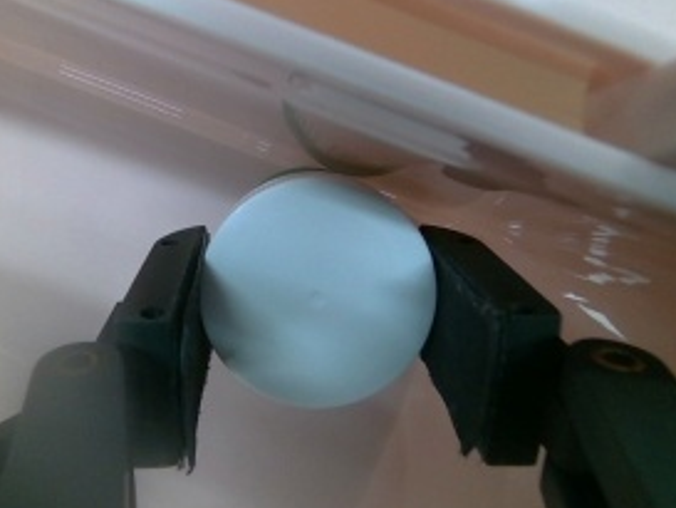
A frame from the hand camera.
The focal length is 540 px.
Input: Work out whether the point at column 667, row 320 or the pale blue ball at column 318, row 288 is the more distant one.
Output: The point at column 667, row 320
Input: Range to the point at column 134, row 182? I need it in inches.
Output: 6.3 in
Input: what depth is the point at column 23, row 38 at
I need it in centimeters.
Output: 14.9 cm
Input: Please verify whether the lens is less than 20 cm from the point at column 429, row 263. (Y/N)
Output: Y
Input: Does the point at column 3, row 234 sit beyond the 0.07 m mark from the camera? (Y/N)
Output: Y
